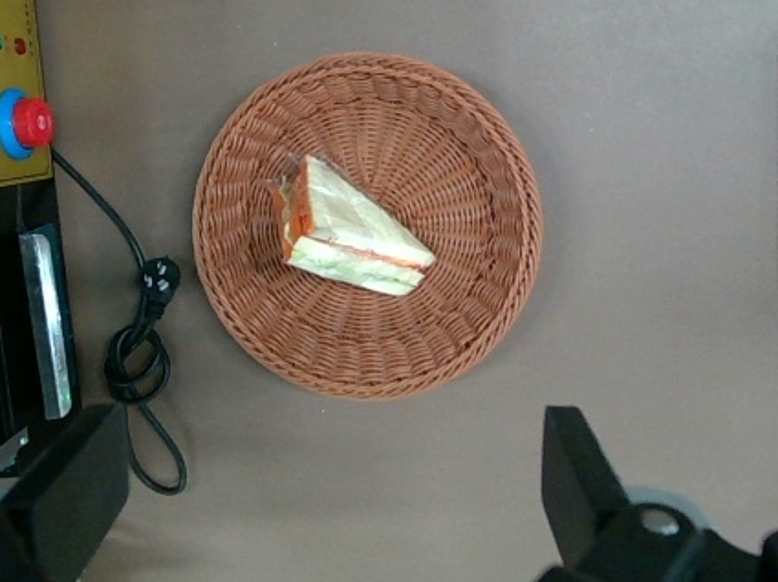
the round reddish-brown basket near [398, 123] physical width - 11.4 inches
depth of the red button near [32, 114] - 22.3 inches
direct distance the round reddish-brown basket near [398, 123]–the red button near [32, 114] - 11.8 inches
lens-to-round reddish-brown basket near [398, 123] distance - 24.5 inches
